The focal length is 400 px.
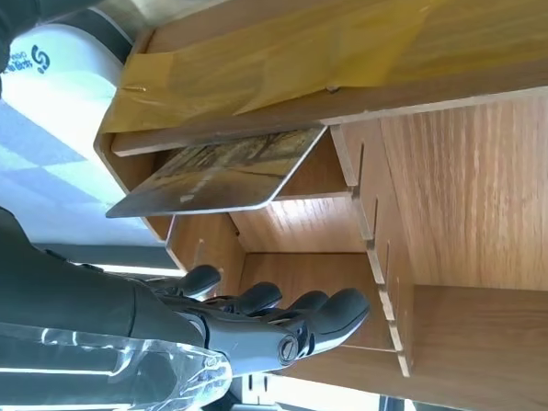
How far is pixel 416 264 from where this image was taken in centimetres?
22.0

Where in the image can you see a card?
(215,176)

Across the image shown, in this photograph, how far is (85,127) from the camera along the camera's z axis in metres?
0.220

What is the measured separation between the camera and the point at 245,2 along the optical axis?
162mm

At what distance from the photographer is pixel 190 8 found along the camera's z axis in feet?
0.578

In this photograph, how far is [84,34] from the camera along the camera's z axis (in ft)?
0.555

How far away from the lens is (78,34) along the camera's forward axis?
16.8 cm
